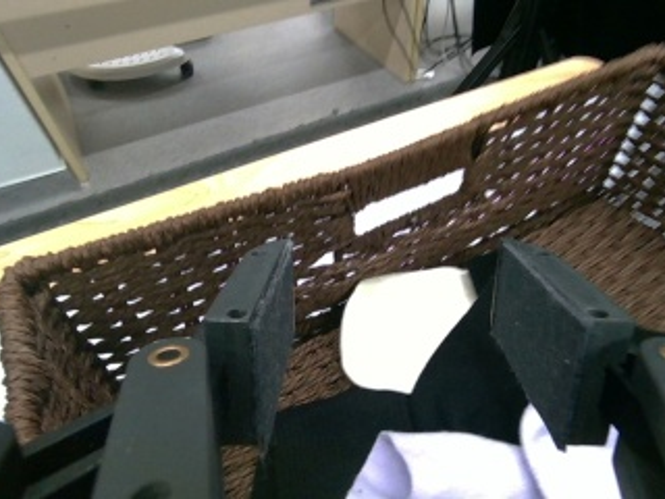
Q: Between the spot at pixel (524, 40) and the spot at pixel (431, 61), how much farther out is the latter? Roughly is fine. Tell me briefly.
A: About 0.37 m.
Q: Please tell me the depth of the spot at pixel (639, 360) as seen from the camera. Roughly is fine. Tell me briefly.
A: Depth: 0.06 m.
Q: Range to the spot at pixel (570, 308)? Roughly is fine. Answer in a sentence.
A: I'd estimate 0.07 m.
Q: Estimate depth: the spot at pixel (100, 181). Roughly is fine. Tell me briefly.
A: Somewhere near 1.40 m.
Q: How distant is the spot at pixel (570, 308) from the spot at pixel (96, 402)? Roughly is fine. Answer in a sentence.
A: The distance is about 0.20 m.
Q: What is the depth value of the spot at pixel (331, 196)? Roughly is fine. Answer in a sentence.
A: It's roughly 0.22 m from the lens.
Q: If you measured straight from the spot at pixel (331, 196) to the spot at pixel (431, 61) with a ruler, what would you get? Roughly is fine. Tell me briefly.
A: About 1.73 m apart.
